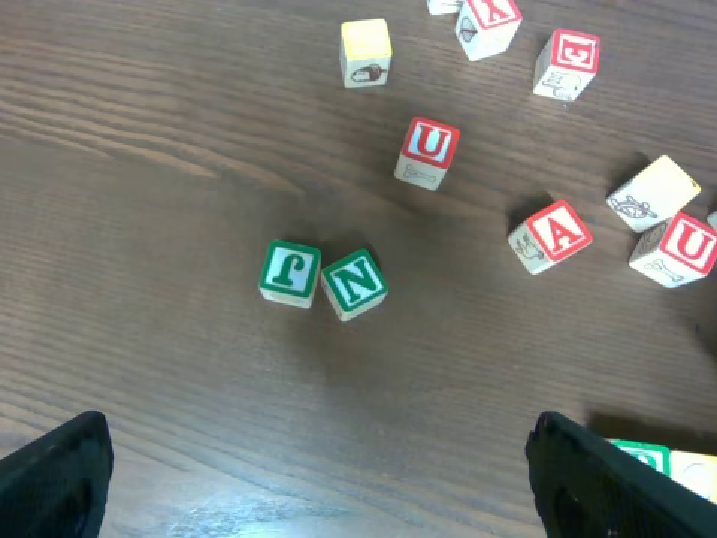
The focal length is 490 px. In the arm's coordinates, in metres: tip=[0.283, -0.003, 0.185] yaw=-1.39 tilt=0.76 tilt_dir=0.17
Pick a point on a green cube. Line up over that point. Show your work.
Green cube: pixel (353, 283)
Going straight down, the gripper lands at: (308, 427)
Offset right in the image ≈ 0.023 m
Offset up in the image ≈ 0.078 m
Image right, in the arm's axes = (cos(yaw), sin(yaw)) = (cos(-1.39), sin(-1.39)) = (0.180, -0.984)
Image up, in the arm's axes = (-sin(yaw), cos(yaw)) = (0.984, 0.180)
Move = offset right × image right + offset up × image up = 0.023 × (0.180, -0.984) + 0.078 × (0.984, 0.180) = (0.081, -0.009) m
Goal = tip + move = (0.283, -0.003) + (0.081, -0.009) = (0.364, -0.012) m
Distance to move = √(0.081² + (-0.009)²) = 0.081 m
Lined up to begin with (within 0.02 m)? 0.081 ≥ 0.02, so no
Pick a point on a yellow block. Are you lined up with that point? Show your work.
Yellow block: pixel (366, 42)
Going straight down, the gripper lands at: (308, 427)
Offset right in the image ≈ 0.033 m
Offset up in the image ≈ 0.239 m
Image right, in the arm's axes = (cos(yaw), sin(yaw)) = (cos(-1.39), sin(-1.39)) = (0.180, -0.984)
Image up, in the arm's axes = (-sin(yaw), cos(yaw)) = (0.984, 0.180)
Move = offset right × image right + offset up × image up = 0.033 × (0.180, -0.984) + 0.239 × (0.984, 0.180) = (0.241, 0.011) m
Goal = tip + move = (0.283, -0.003) + (0.241, 0.011) = (0.524, 0.008) m
Distance to move = √(0.241² + 0.011²) = 0.241 m
Lined up (within 0.02 m)? 0.241 ≥ 0.02, so no
